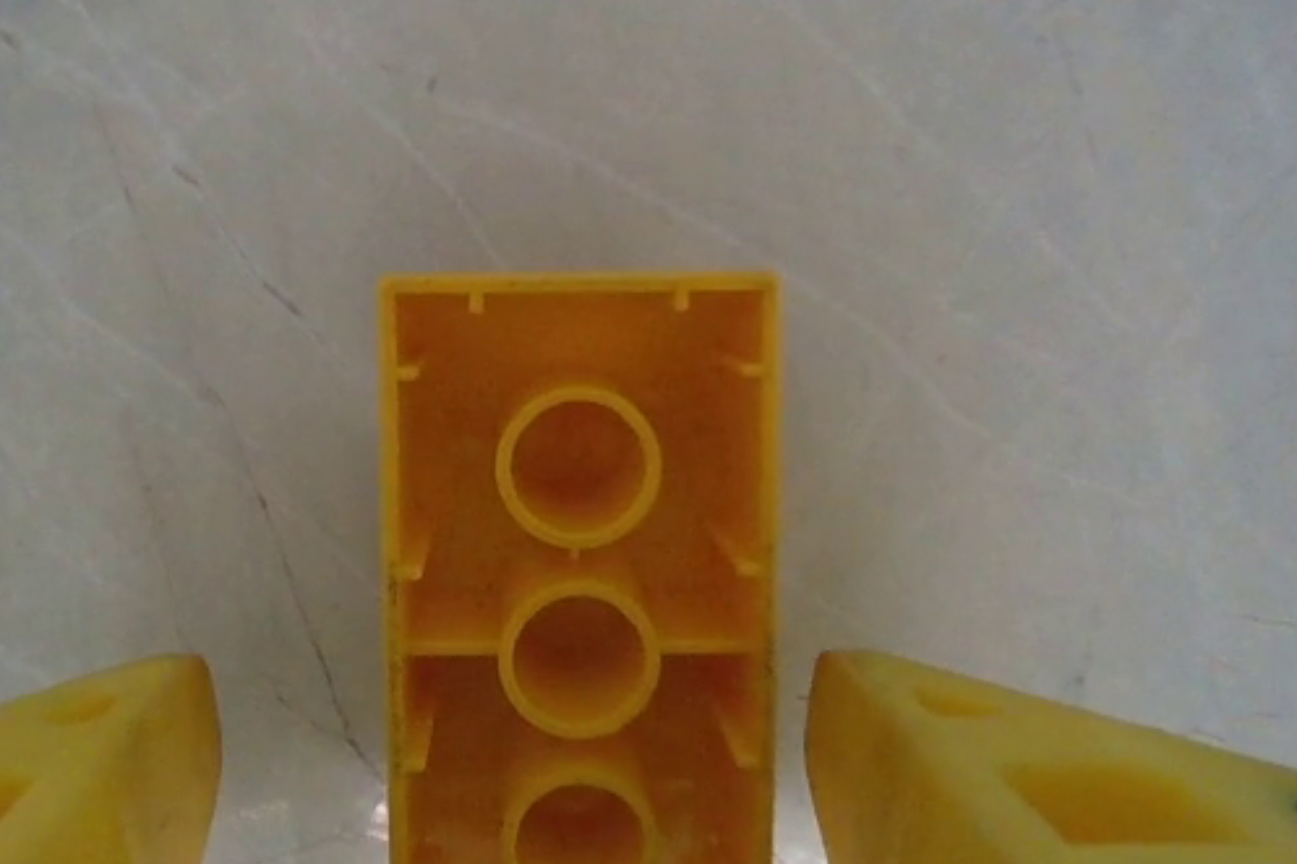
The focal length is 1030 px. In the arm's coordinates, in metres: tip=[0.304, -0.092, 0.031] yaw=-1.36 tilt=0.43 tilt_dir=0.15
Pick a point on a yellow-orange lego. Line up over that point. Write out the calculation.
Yellow-orange lego: at (575, 606)
Spot straight below the gripper: (510, 709)
Offset right in the image ≈ 0.006 m
Offset up in the image ≈ 0.010 m
Image right, in the arm's axes = (cos(yaw), sin(yaw)) = (cos(-1.36), sin(-1.36)) = (0.209, -0.978)
Image up, in the arm's axes = (-sin(yaw), cos(yaw)) = (0.978, 0.209)
Move = offset right × image right + offset up × image up = 0.006 × (0.209, -0.978) + 0.010 × (0.978, 0.209) = (0.011, -0.004) m
Goal = tip + move = (0.304, -0.092) + (0.011, -0.004) = (0.315, -0.096) m
Distance to move = √(0.011² + (-0.004)²) = 0.012 m
Lined up before moving (within 0.02 m)? 0.012 < 0.02, so yes
